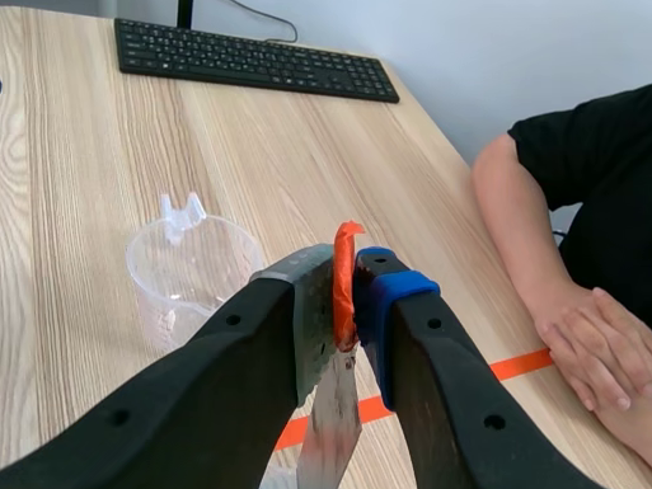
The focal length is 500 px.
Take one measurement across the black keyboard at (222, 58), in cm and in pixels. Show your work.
True size ≈ 41.0 cm
Opposite edges: (117, 45), (388, 79)
Size in pixels = √((388 - 117)² + (79 - 45)²) = 273 px
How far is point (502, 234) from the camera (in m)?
0.63
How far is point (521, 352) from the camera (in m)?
0.54
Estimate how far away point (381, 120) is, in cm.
78.1
